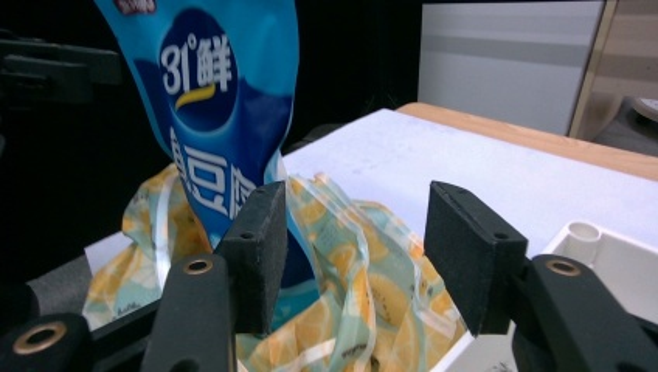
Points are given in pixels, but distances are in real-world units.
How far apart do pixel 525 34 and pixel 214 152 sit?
57.85 inches

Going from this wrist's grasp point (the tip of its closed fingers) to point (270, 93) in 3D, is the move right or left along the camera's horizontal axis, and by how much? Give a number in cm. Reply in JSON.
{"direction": "left", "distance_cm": 3.5}

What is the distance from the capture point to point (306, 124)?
149.1 centimetres

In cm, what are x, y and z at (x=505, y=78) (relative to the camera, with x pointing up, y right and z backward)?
(45.3, 74.3, -141.0)

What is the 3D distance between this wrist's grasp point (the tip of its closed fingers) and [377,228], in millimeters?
145

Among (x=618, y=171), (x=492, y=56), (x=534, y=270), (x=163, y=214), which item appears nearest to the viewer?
(x=534, y=270)

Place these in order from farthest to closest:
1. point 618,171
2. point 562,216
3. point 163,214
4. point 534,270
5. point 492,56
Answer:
1. point 492,56
2. point 618,171
3. point 562,216
4. point 163,214
5. point 534,270

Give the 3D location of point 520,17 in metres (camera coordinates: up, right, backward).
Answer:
(0.636, 0.727, -1.265)

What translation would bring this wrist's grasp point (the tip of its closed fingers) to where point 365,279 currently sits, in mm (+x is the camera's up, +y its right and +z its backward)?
(-50, 14, -92)

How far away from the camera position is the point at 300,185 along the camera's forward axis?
28.8 cm

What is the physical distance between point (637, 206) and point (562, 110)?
46.96 inches

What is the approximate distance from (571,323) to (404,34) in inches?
59.86

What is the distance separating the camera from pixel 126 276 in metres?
0.278

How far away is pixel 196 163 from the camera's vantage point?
0.677ft

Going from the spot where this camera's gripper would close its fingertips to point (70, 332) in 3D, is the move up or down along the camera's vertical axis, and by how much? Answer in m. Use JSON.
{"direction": "down", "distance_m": 0.017}

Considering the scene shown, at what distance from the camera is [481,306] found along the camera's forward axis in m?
0.074

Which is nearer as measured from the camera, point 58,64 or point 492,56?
point 58,64

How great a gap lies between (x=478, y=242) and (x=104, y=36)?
1.262 metres

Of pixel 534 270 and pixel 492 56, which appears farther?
pixel 492 56

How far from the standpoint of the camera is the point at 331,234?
10.05 inches

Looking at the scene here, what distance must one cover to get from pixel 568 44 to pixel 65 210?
1.844m

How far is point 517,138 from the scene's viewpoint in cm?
49.5

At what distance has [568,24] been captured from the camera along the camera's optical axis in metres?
1.164

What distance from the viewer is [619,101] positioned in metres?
1.589

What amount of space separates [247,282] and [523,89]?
1592mm

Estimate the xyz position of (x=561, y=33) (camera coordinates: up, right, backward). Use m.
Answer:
(0.545, 0.830, -1.193)

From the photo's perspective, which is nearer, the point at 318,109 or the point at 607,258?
the point at 607,258
